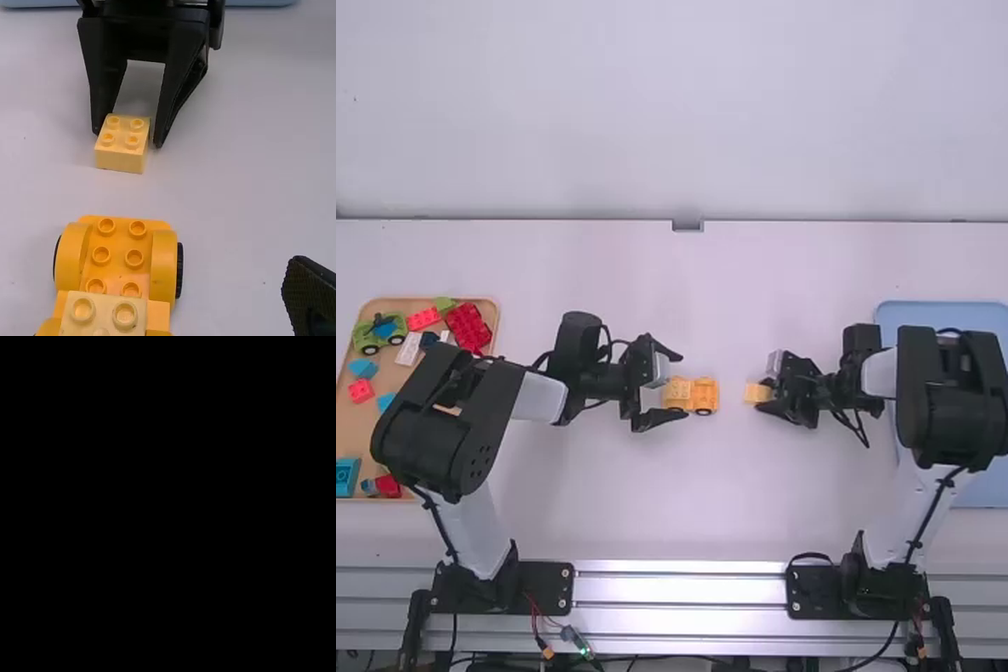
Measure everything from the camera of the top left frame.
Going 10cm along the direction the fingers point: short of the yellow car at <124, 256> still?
no

